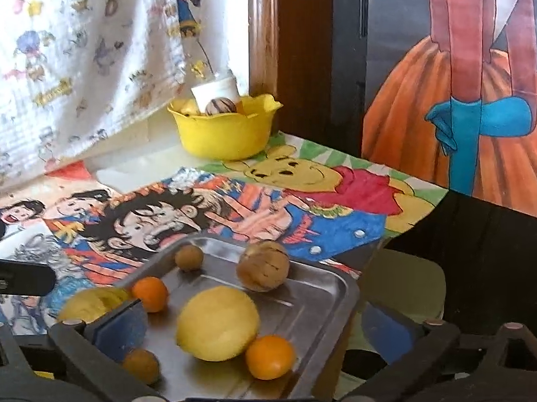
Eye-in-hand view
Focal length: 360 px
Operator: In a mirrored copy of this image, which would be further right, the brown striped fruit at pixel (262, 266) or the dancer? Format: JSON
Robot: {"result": "the brown striped fruit"}
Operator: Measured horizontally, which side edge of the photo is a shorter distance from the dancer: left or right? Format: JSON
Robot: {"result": "right"}
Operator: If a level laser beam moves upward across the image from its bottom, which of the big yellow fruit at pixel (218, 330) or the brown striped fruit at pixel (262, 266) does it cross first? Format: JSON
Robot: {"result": "the big yellow fruit"}
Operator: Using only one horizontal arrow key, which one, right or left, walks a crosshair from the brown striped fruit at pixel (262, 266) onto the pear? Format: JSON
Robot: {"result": "left"}
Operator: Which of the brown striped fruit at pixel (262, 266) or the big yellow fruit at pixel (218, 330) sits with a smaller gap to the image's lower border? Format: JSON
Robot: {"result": "the big yellow fruit"}
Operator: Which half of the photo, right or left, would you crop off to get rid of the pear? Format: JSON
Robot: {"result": "left"}
